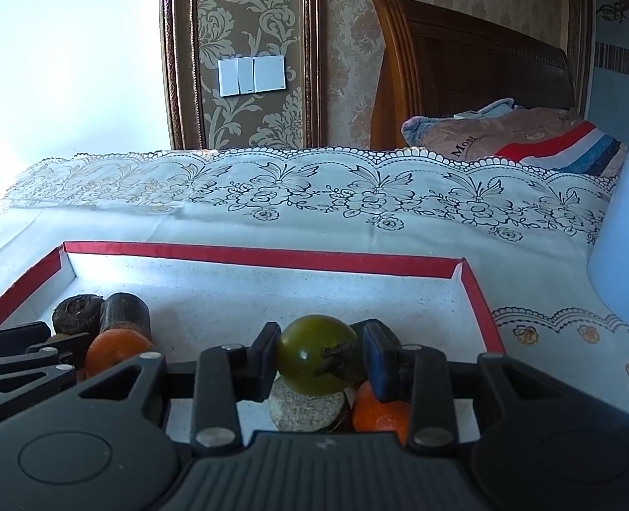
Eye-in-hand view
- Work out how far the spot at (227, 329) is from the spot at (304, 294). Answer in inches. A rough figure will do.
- Approx. 2 in
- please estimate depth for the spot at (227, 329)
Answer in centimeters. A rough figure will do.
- Approx. 23 cm
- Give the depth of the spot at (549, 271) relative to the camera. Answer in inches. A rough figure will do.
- Approx. 11 in
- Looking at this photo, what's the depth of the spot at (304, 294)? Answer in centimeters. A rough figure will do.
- Approx. 25 cm
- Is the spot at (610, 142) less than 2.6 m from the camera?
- Yes
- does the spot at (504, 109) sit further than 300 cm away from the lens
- No
